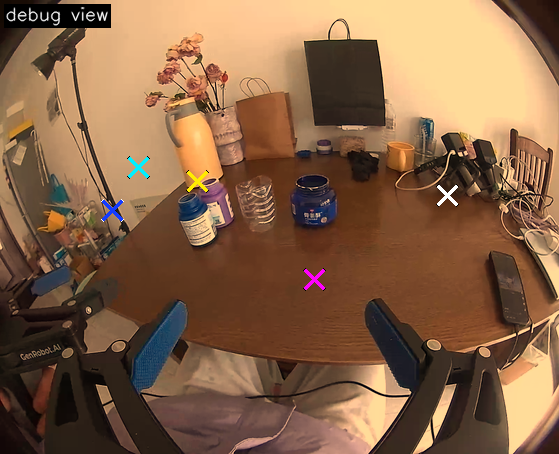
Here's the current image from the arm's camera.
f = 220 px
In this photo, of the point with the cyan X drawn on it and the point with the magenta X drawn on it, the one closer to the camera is the point with the magenta X drawn on it.
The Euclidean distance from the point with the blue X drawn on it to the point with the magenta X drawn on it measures 177.9 cm.
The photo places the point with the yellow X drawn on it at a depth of 67.4 cm.
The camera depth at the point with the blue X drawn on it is 137.1 cm.
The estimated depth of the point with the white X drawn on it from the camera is 43.6 cm.
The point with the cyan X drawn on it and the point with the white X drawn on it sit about 147.1 cm from each other.
